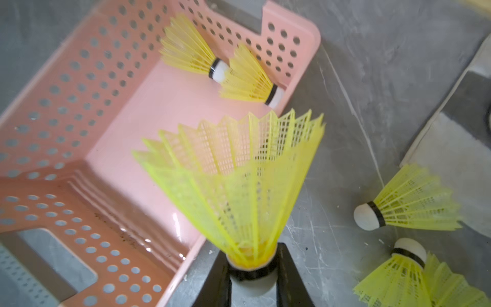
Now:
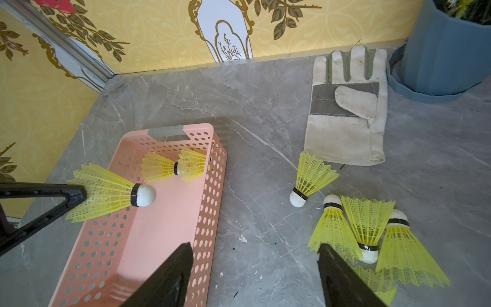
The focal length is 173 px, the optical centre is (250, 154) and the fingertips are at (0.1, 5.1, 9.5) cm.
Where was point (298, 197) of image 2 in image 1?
[373, 218]
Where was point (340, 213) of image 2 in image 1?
[420, 274]
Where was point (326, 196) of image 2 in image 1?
[404, 237]
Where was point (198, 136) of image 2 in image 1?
[278, 38]
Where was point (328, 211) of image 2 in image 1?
[402, 263]
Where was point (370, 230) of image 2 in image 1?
out of view
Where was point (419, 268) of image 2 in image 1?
out of view
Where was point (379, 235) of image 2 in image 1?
out of view
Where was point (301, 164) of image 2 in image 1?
[401, 176]
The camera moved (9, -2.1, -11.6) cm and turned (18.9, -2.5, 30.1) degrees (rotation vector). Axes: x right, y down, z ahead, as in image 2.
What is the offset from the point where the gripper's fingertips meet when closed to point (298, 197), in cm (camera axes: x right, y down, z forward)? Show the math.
Same point in image 1: (373, 218)
Lens distortion: small
Without the rotation = (373, 218) rotated by (-18.9, 2.5, -30.1) degrees = (435, 203)
Shift in x = 435 - 298 = 137 px
Pixels from centre = 435 - 250 = 185 px
Depth = (focal length * move right - pixels from centre * move ahead) / shift = (173 * 9 - 185 * (-11.6)) / 137 = (1557 - (-2146)) / 137 = 3703 / 137 = 27.0 cm
Right of the camera ~ 7.5 cm
Down from the camera ~ 6.3 cm
Offset = (right, down, depth) - fingertips = (7.5, 6.3, 27.0) - (0.1, 5.1, 9.5) = (7.4, 1.2, 17.5) cm
Between the fingers? no
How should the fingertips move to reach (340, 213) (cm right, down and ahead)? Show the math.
Same point in image 1: (420, 274)
Lens distortion: small
Without the rotation = (420, 274) rotated by (-18.9, 2.5, -30.1) degrees = (546, 238)
Shift in x = 546 - 340 = 206 px
Pixels from centre = 546 - 250 = 296 px
Depth = (focal length * move right - pixels from centre * move ahead) / shift = (173 * 9 - 296 * (-11.6)) / 206 = (1557 - (-3433.6)) / 206 = 4990.6 / 206 = 24.2 cm
Right of the camera ~ 12.6 cm
Down from the camera ~ 7.6 cm
Offset = (right, down, depth) - fingertips = (12.6, 7.6, 24.2) - (0.1, 5.1, 9.5) = (12.5, 2.5, 14.7) cm
Between the fingers? no
